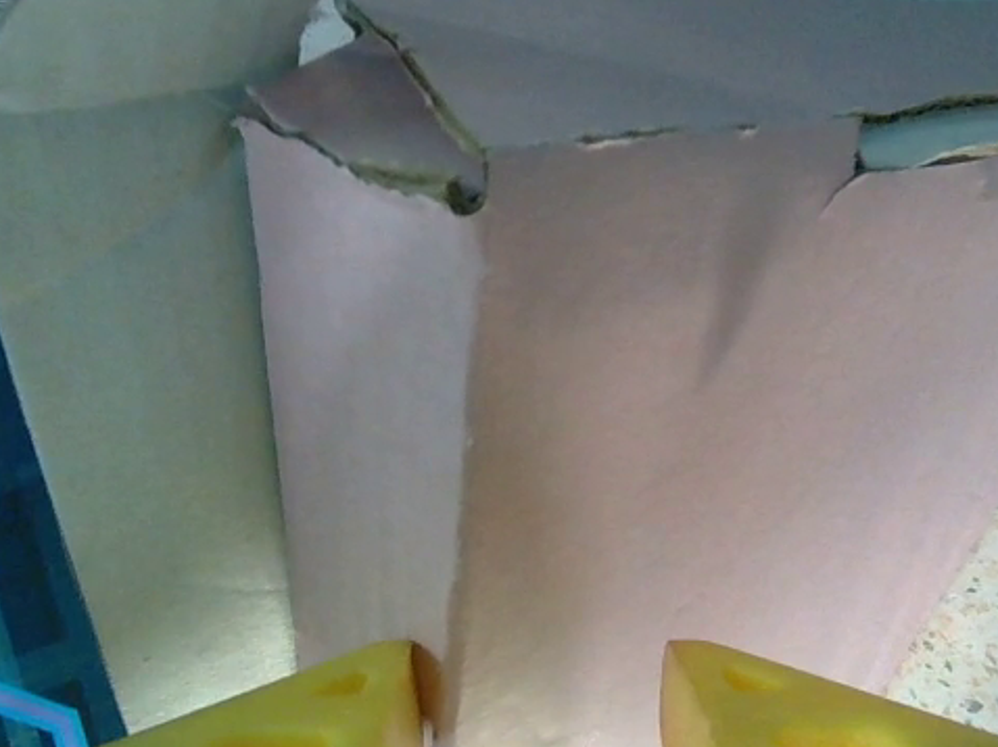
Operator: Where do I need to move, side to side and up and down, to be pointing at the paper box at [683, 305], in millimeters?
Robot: Right: 13 millimetres, up: 44 millimetres.
